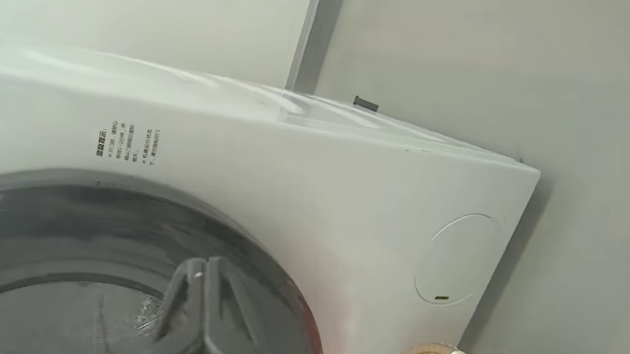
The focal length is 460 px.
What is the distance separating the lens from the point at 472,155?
0.509 meters

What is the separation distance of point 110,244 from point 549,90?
51.0 centimetres

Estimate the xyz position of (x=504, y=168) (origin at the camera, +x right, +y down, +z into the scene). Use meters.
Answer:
(0.192, -0.005, 0.523)

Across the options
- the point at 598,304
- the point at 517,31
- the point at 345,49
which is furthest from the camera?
the point at 345,49

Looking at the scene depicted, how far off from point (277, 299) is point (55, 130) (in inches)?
9.36

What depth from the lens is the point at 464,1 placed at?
749mm

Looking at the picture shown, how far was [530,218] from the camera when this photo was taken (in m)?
0.574

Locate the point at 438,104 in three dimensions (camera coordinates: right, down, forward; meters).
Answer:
(0.179, -0.103, 0.761)

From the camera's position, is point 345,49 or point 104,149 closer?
point 104,149

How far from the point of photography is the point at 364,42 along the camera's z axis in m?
0.985

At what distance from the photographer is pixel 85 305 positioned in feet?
1.275

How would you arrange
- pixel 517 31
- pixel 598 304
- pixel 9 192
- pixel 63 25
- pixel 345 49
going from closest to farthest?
pixel 9 192 < pixel 598 304 < pixel 517 31 < pixel 63 25 < pixel 345 49

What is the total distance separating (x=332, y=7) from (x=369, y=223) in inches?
29.19

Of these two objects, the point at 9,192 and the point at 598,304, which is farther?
the point at 598,304

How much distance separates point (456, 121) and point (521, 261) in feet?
0.757

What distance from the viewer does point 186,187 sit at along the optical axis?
381 mm

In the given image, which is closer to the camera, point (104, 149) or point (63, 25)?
point (104, 149)

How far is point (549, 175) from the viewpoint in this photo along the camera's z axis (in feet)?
1.859

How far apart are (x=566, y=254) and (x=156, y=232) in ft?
1.400

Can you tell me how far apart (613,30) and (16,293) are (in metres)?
0.631

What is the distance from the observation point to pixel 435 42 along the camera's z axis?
794 millimetres

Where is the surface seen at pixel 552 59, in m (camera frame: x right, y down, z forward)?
(0.262, -0.127, 0.598)

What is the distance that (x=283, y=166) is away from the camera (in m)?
0.416
